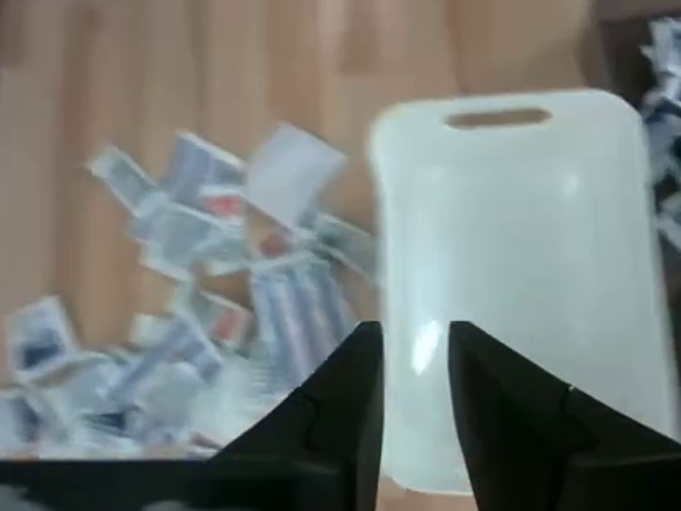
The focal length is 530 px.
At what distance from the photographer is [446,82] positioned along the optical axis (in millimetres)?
373

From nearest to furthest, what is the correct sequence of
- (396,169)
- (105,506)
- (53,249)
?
(105,506) < (396,169) < (53,249)

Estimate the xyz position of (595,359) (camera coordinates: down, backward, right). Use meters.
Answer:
(0.063, -0.313, 0.155)

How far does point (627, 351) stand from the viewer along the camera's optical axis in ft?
0.893

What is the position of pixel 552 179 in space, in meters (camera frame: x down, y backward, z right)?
(-0.049, -0.335, 0.137)

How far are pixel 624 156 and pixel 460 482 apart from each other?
20.3cm

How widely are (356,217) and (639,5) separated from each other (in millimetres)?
239

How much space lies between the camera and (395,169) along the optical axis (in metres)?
0.316

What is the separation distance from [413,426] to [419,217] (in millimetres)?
133

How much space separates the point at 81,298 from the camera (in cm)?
39.2

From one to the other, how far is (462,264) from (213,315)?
6.63 inches

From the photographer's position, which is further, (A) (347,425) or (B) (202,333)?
(B) (202,333)

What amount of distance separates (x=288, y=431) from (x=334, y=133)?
1.098 feet

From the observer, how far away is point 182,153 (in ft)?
1.309

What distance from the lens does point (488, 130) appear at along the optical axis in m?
0.307

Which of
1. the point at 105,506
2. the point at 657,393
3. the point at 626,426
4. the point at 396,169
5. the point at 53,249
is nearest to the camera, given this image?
the point at 105,506

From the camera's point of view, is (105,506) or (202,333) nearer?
(105,506)

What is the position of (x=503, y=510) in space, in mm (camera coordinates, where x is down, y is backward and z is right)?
(38, -77, 24)

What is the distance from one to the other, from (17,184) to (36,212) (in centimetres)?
3.1

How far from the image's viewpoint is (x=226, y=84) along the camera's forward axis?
0.407 meters

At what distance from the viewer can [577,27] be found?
0.360 m

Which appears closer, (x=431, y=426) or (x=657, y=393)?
(x=657, y=393)

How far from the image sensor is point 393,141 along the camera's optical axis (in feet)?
0.972
